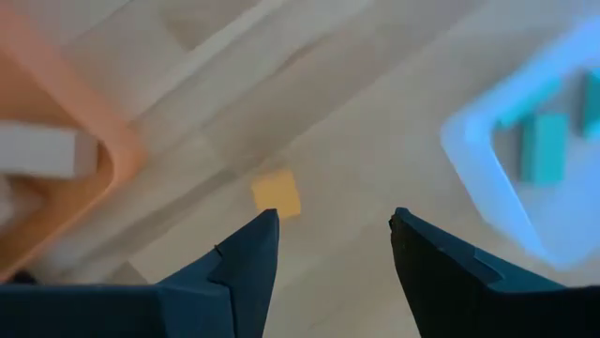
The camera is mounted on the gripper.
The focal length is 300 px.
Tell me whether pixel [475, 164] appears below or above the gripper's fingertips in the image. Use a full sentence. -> Pixel [475, 164] appears above the gripper's fingertips in the image.
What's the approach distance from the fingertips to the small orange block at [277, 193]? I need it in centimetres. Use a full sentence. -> The axial distance from the jaws to the small orange block at [277, 193] is 10.1 cm.
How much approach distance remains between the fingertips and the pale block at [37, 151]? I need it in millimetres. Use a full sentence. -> Only counting the approach direction, the pale block at [37, 151] is forward of the fingertip plane by 79 mm.
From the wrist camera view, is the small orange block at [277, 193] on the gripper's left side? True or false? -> true
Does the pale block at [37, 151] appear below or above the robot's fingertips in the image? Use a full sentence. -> The pale block at [37, 151] appears above the robot's fingertips in the image.
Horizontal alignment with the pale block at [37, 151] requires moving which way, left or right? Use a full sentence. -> From the hand's current position, the pale block at [37, 151] is to the left.
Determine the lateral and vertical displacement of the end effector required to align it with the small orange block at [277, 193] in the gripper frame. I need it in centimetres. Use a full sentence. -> The in-plane displacement from the gripper axis to the small orange block at [277, 193] amounts to 2.9 cm left and 3.3 cm down.
